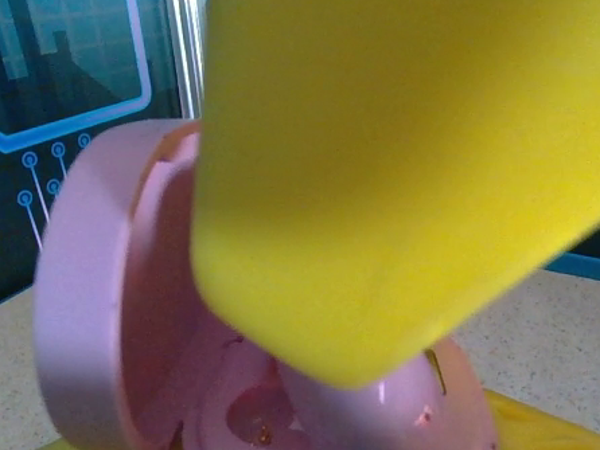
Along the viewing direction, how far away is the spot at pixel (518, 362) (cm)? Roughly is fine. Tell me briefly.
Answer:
43 cm or so.
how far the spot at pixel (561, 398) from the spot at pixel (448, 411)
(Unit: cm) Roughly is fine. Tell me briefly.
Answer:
It comes to 40 cm.
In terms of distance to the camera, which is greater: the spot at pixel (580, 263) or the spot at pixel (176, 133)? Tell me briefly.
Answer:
The spot at pixel (580, 263) sits farther back.
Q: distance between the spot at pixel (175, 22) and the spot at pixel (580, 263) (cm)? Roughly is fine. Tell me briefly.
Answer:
Looks like 60 cm.
